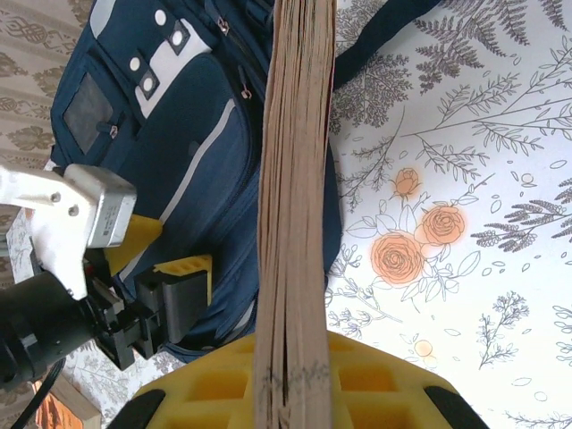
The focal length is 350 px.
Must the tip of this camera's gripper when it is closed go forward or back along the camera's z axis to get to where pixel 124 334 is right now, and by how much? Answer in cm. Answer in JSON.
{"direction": "forward", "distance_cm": 13.1}

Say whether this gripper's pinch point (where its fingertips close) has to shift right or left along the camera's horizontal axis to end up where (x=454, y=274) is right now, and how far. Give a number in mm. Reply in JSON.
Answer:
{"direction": "right", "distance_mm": 110}

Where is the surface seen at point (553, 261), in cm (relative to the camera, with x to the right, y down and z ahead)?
(15.5, 2.8, 20.2)

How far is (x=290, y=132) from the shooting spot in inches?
3.06

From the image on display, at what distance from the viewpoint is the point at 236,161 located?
0.261 m

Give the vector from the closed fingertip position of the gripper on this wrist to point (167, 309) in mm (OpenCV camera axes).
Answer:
(-84, 29, 144)

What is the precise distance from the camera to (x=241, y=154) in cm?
25.7

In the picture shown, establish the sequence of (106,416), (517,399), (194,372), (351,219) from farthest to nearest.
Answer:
(106,416) > (351,219) > (517,399) > (194,372)

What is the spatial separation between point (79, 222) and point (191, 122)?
139mm

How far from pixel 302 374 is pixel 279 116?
5.3cm

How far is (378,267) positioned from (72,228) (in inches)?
8.15

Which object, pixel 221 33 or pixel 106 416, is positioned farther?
pixel 106 416

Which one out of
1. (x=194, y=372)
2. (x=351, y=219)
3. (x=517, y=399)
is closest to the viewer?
(x=194, y=372)

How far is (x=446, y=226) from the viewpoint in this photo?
9.32 inches

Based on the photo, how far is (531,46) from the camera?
20.8cm

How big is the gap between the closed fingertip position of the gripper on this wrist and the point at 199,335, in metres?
0.237

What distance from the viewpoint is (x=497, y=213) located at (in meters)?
0.219

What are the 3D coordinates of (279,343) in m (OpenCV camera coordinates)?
(-0.002, 0.024, 0.064)

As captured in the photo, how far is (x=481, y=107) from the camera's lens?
0.734 ft

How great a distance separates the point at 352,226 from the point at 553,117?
0.145m

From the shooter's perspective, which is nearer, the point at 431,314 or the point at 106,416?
the point at 431,314

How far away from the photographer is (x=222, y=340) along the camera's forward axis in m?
0.299

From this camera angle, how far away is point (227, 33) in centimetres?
30.0

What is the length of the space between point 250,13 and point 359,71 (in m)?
0.107

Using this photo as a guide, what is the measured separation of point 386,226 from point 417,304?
60 millimetres

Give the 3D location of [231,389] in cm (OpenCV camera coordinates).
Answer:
(-1.2, 3.6, 7.1)

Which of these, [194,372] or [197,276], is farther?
[197,276]
